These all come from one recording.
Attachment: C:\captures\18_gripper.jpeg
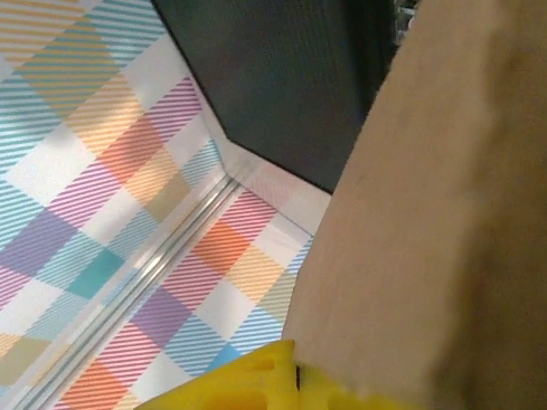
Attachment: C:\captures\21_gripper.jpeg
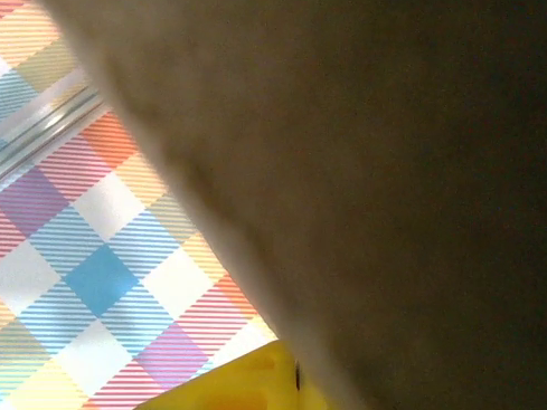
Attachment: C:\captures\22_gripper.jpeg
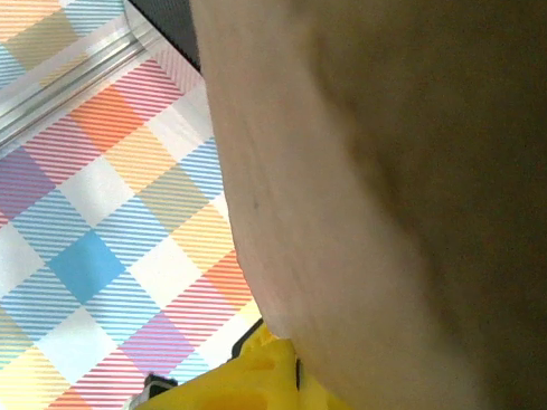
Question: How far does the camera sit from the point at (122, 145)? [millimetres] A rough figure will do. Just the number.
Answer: 744

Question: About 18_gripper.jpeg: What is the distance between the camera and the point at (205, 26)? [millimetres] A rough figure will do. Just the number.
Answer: 315

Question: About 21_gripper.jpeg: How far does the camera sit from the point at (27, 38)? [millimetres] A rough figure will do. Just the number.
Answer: 555

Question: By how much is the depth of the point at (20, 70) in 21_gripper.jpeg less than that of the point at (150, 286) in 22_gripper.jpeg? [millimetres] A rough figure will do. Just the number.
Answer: 136

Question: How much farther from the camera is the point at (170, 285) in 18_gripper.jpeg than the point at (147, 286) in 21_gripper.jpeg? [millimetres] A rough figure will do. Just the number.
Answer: 132

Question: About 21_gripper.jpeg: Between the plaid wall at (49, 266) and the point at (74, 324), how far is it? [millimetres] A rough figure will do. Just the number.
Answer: 102

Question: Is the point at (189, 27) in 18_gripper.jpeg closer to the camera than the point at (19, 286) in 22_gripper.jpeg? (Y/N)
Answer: Y.

